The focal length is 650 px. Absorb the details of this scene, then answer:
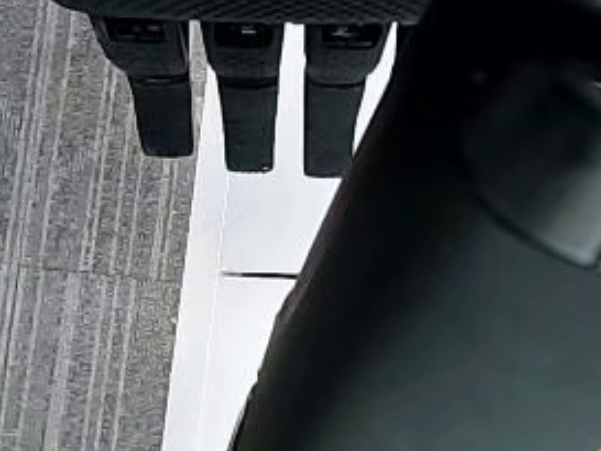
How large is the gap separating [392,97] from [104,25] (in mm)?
74

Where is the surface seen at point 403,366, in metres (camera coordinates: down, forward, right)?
(0.012, 0.057, 0.009)

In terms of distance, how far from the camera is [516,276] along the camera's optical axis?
0.167 feet

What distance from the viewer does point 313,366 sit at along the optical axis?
0.202ft

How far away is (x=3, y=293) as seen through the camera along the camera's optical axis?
589mm

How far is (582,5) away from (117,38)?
3.54 inches

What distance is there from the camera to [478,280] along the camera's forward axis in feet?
0.17

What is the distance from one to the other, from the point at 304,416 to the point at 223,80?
0.10 metres

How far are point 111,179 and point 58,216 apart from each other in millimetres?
62

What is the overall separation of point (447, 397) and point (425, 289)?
1.1 cm

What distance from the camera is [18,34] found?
2.002ft

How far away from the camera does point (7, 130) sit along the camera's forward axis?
1.948ft

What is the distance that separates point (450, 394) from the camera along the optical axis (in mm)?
58

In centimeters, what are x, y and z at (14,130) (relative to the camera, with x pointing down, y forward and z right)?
(-8.7, 59.7, -26.2)

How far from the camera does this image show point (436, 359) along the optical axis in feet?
0.18

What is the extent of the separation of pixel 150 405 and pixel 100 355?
0.242 ft

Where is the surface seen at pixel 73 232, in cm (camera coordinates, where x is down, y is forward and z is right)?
(0.6, 62.0, -21.5)

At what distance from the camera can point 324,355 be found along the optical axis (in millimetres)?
60
